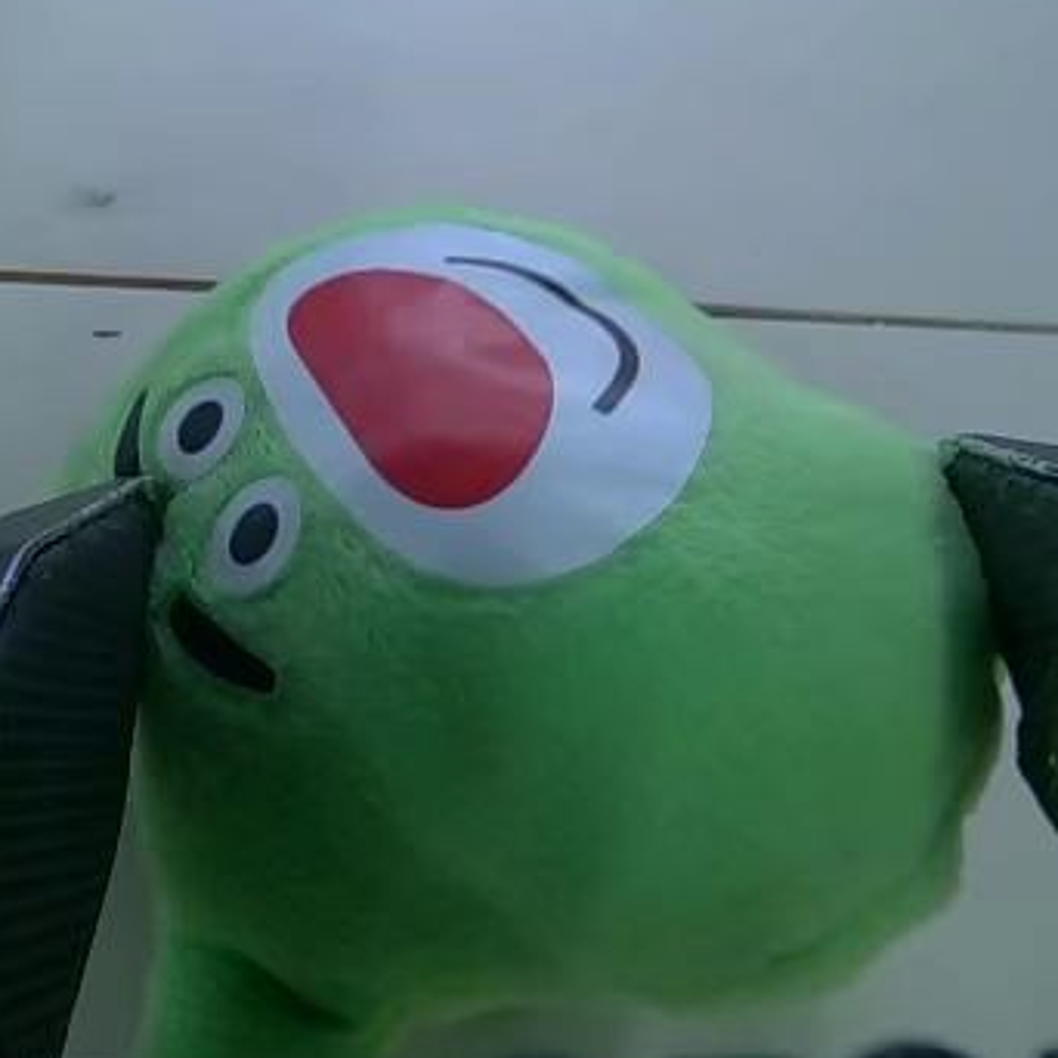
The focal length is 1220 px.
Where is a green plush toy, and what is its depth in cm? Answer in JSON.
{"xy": [539, 654], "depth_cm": 8.4}
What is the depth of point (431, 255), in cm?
10.6
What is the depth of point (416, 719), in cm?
8.6
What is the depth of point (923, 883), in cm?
9.0
